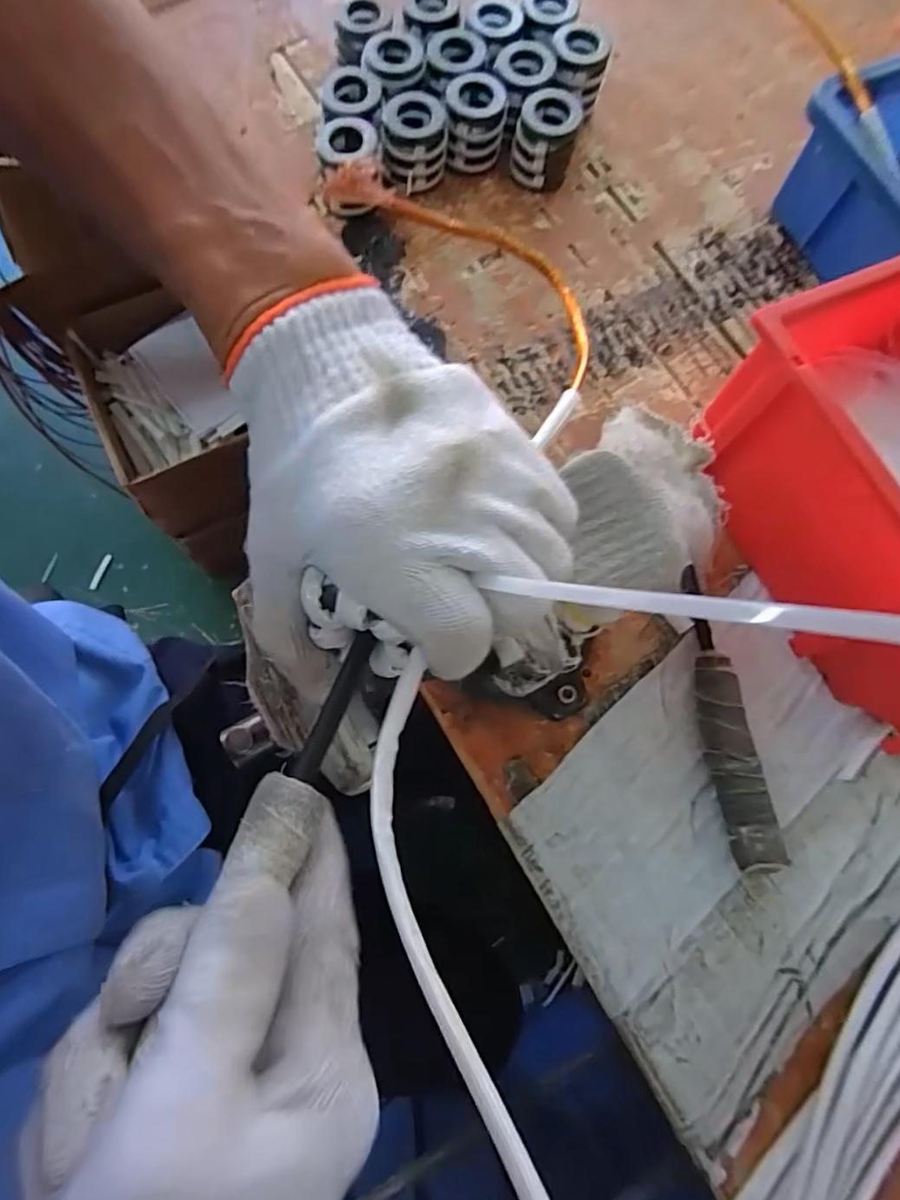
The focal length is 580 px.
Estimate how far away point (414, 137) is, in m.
0.426
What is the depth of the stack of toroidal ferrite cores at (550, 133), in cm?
45.7
